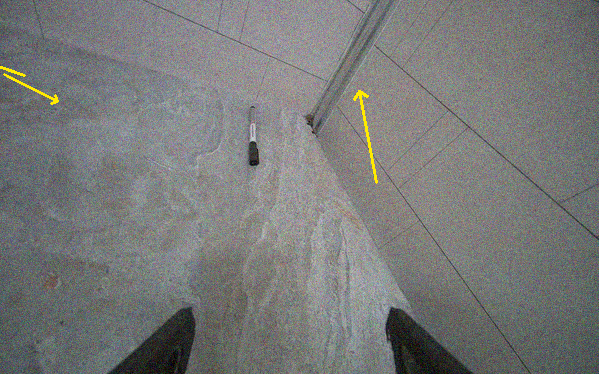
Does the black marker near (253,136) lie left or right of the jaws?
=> left
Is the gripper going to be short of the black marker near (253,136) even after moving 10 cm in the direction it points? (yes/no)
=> yes
